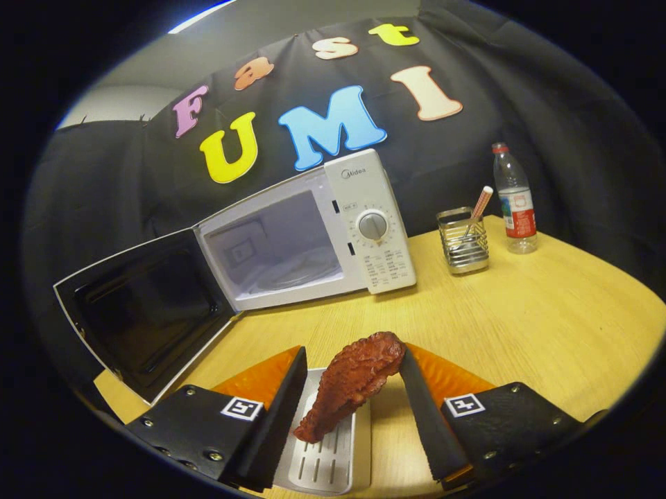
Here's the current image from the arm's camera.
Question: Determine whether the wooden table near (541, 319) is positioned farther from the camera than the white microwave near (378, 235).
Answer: No

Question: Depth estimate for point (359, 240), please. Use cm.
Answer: 31.7 cm

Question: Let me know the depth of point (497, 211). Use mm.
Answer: 538 mm

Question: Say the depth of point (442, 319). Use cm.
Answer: 23.0 cm

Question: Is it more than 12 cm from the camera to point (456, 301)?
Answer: Yes

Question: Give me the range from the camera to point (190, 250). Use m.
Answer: 0.388 m

